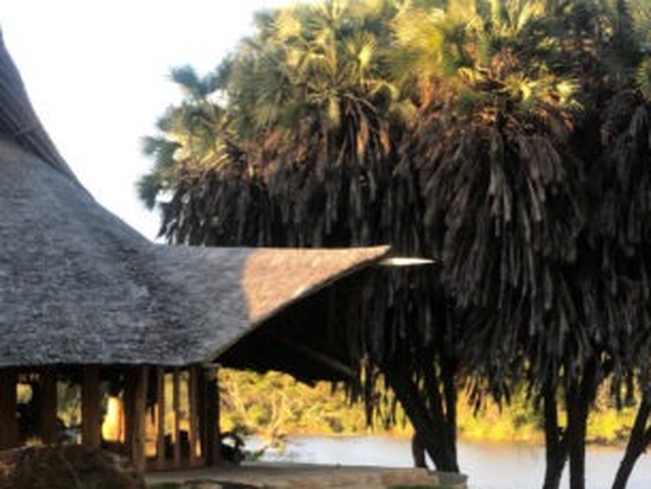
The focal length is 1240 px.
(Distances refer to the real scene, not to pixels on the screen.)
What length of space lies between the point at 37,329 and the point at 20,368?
1.90 ft

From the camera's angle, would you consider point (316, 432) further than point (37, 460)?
Yes

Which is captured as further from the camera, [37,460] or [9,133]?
[9,133]

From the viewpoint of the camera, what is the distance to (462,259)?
21308mm

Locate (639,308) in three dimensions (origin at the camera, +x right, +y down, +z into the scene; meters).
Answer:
(5.38, 1.11, 21.67)

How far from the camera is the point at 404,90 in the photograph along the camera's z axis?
22.3 metres

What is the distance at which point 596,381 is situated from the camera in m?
22.6

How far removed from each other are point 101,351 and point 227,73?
11874 millimetres

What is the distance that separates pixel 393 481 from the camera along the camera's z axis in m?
17.0

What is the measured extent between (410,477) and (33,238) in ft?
20.5

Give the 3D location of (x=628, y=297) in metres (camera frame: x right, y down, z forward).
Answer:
(5.16, 0.92, 21.52)

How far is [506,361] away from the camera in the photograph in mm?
21672

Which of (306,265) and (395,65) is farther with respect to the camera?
(395,65)

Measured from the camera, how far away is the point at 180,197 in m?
24.7

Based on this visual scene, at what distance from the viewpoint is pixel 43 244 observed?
1685 cm

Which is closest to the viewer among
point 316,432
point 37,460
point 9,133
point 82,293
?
point 37,460

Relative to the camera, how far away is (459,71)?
21.2 metres

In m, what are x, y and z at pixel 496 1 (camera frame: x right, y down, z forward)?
(2.89, -4.14, 21.34)

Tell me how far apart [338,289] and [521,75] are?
493 cm

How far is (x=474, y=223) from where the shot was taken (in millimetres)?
21062

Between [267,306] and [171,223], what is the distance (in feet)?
31.7

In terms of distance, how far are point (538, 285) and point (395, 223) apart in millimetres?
2708

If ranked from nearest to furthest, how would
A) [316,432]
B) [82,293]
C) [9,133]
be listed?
1. [82,293]
2. [9,133]
3. [316,432]
